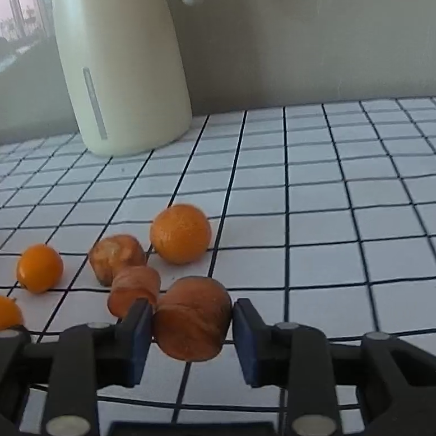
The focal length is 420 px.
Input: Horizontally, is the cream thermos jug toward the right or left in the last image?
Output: left
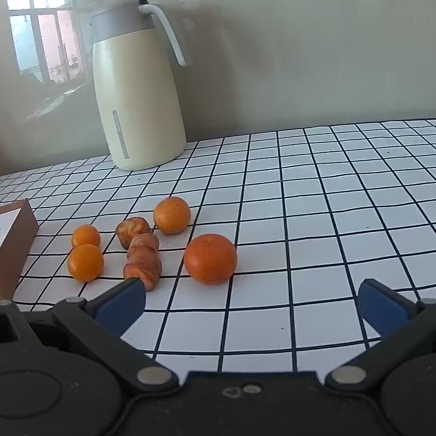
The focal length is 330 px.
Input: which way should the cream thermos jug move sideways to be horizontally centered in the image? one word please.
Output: right
